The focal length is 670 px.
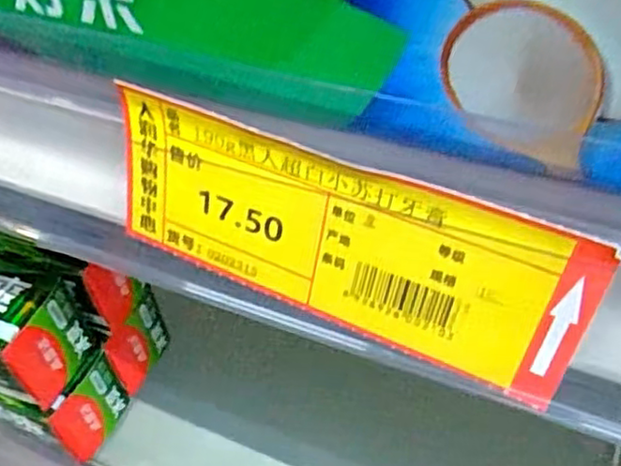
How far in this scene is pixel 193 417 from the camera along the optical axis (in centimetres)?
36.6

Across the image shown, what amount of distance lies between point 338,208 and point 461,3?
4.7 centimetres

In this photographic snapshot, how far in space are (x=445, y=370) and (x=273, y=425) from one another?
0.241 m

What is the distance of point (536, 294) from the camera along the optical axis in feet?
0.399

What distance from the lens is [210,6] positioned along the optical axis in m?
0.116

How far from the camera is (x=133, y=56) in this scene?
13.1 cm

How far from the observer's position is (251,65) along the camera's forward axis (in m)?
0.121

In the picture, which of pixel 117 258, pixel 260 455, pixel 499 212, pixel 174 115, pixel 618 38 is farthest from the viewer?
pixel 260 455

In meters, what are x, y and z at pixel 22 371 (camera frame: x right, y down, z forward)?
(-0.124, 0.060, 0.287)

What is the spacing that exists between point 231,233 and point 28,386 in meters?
0.193

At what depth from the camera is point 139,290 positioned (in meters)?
0.347

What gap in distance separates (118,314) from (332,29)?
262mm

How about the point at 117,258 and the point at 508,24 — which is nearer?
the point at 508,24

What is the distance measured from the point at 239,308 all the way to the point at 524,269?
0.213 ft

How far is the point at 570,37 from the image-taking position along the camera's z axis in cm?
9.3

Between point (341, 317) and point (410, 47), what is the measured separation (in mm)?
62

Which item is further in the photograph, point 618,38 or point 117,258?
point 117,258

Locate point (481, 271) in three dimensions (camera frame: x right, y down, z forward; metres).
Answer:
(0.032, 0.007, 0.124)

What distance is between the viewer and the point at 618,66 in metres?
0.093

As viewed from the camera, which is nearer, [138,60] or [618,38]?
[618,38]

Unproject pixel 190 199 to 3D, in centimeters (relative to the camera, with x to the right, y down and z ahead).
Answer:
(-2.6, -0.7, 14.7)

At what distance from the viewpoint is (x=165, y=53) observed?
127 mm

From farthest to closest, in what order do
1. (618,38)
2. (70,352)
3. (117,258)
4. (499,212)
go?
(70,352) > (117,258) > (499,212) > (618,38)
